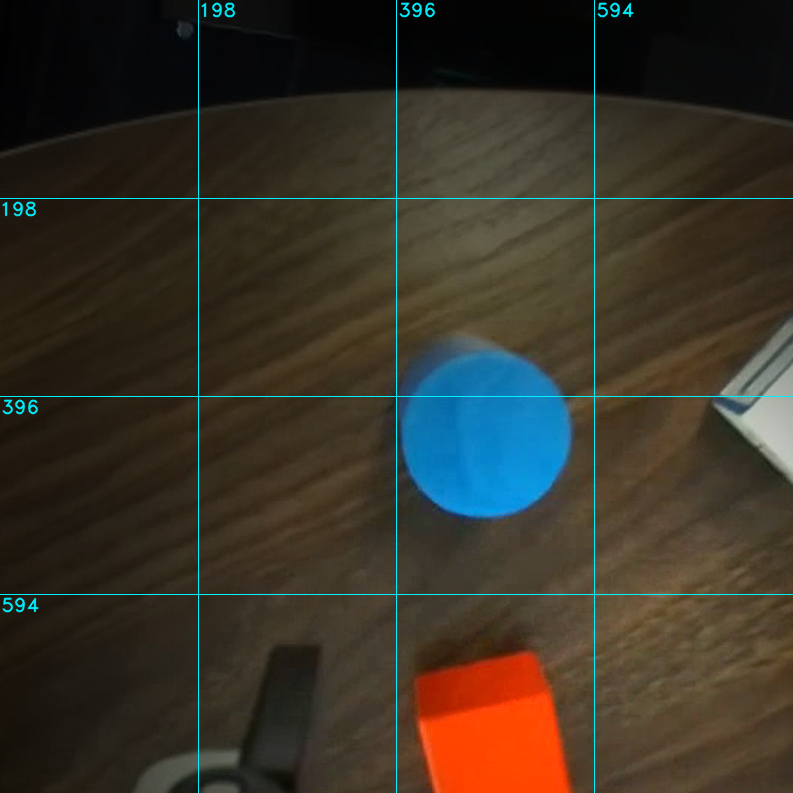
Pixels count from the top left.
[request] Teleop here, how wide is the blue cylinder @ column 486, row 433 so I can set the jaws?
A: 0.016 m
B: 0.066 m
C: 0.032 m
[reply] C
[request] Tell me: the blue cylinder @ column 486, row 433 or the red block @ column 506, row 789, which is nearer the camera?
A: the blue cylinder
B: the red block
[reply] A
